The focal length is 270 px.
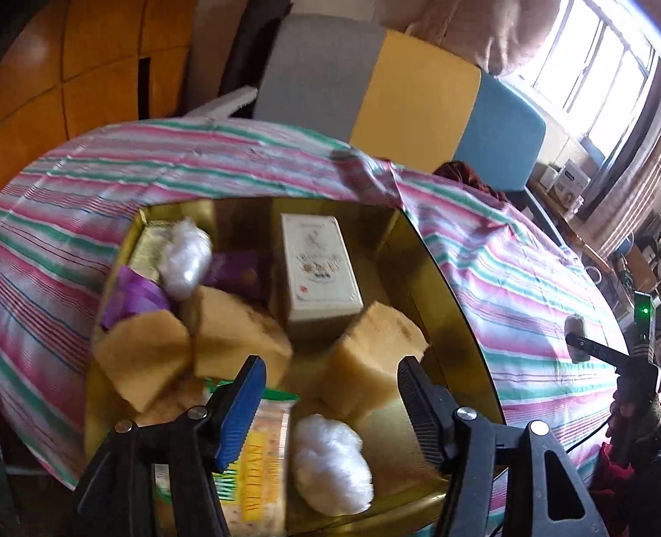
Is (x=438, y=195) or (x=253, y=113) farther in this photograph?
(x=253, y=113)

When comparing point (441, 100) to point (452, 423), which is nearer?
point (452, 423)

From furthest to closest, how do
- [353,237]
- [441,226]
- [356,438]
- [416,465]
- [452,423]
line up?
1. [441,226]
2. [353,237]
3. [416,465]
4. [356,438]
5. [452,423]

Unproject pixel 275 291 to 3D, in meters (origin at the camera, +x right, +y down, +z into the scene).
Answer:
(-0.043, 0.018, 0.207)

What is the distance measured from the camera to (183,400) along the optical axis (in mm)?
135

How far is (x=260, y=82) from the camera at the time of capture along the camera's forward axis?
79.3cm

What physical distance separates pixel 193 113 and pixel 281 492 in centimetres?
76.3

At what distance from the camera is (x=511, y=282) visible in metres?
0.37

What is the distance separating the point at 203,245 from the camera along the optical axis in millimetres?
216

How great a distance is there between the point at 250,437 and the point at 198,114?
71.8cm

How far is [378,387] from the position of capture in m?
0.16

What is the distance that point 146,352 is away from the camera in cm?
11.4

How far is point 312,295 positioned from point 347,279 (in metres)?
0.03

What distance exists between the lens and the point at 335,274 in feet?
0.66

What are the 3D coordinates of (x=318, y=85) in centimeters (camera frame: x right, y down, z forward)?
(-4.1, -65.3, 78.7)

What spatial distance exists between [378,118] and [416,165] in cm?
22.9

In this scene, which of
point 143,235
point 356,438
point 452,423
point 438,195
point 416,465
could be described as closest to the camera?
point 452,423

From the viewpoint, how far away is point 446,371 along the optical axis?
217mm

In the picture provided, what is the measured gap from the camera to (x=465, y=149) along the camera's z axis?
0.85 metres

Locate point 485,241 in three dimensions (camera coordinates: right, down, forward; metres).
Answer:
(0.255, -0.050, 0.389)

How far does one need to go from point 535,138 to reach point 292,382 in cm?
125.0

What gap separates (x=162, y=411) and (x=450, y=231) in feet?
1.39
